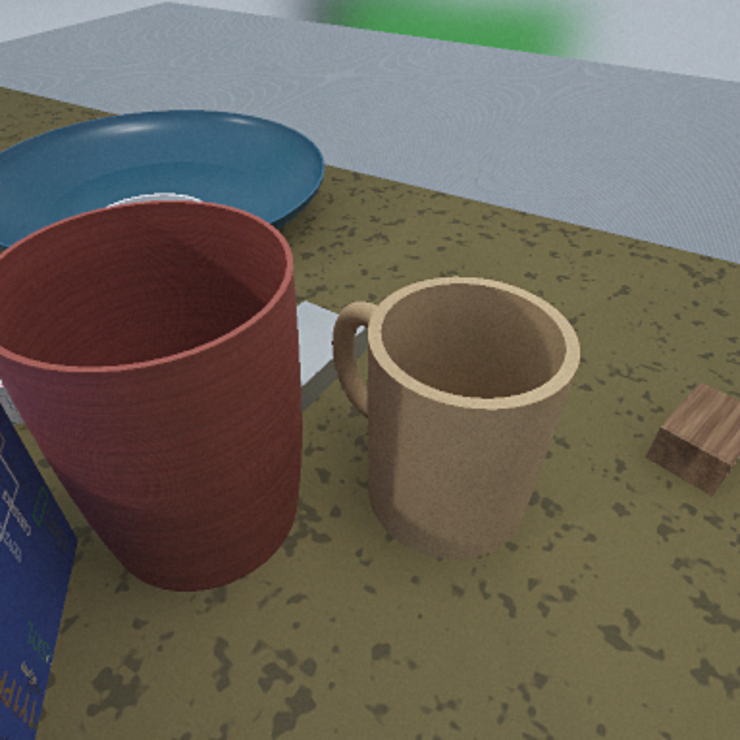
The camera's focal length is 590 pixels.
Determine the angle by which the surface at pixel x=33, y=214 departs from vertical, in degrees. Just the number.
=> 68
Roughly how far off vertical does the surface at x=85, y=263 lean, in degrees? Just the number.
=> 0
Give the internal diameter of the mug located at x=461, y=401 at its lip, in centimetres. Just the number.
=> 6.3
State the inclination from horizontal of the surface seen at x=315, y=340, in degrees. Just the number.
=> 0
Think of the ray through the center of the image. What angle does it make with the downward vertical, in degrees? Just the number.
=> 48
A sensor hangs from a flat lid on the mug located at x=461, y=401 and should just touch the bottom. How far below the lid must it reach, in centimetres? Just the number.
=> 8.5
